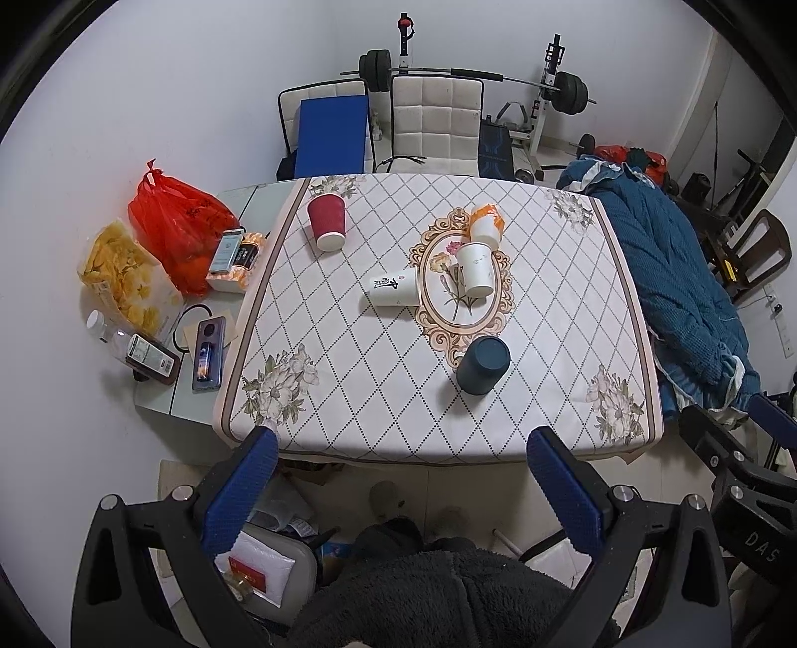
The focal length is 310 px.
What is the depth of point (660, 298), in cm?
94.1
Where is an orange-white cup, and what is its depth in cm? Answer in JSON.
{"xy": [486, 223], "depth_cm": 57.0}
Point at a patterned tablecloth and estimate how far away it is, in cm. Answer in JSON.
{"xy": [349, 389], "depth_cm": 50.8}
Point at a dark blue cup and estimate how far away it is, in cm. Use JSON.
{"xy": [482, 365], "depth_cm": 40.6}
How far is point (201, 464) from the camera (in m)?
0.753
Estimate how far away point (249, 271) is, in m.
0.590
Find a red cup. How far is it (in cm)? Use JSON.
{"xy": [328, 221], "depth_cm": 59.1}
